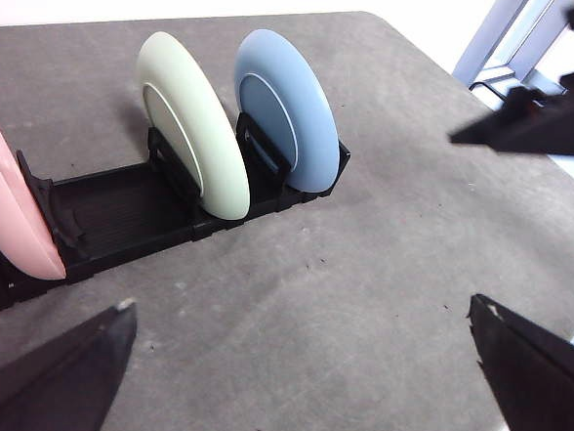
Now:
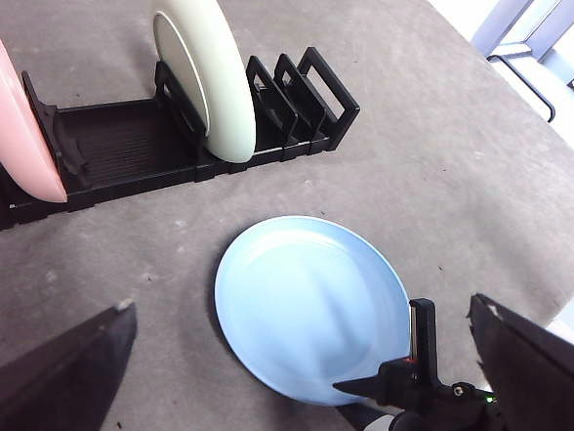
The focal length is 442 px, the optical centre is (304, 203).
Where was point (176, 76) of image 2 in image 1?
[167, 140]
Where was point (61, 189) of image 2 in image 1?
[60, 264]
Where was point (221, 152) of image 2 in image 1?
[216, 211]
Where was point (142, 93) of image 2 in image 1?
[136, 157]
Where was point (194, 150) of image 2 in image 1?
[190, 209]
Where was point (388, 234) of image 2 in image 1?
[389, 275]
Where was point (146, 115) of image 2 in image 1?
[141, 179]
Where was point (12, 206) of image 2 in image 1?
[11, 285]
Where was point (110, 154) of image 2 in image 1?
[107, 222]
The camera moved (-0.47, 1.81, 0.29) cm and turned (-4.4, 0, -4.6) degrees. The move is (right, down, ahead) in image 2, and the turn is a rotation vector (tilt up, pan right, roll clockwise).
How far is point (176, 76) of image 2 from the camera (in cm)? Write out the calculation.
In image 1: (167, 140)
Lens distortion: small
With the camera's turn undone = (167, 140) rotated by (4.4, 0, 4.6) degrees = (172, 94)
Disparity in y = 94 - 76 = 18 px
Pixels from centre = 94 - 203 = -109 px
Depth = (focal length * move down - pixels from centre * move ahead) / disparity = (442 * 1.81 - (-109) * 0.29) / 18 = (800.02 - (-31.61)) / 18 = 831.63 / 18 = 46.2 cm
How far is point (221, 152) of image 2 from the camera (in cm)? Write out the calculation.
In image 1: (216, 211)
Lens distortion: small
With the camera's turn undone = (216, 211) rotated by (4.4, 0, 4.6) degrees = (217, 170)
Disparity in y = 170 - 152 = 18 px
Pixels from centre = 170 - 203 = -33 px
Depth = (focal length * move down - pixels from centre * move ahead) / disparity = (442 * 1.81 - (-33) * 0.29) / 18 = (800.02 - (-9.57)) / 18 = 809.59 / 18 = 45.0 cm
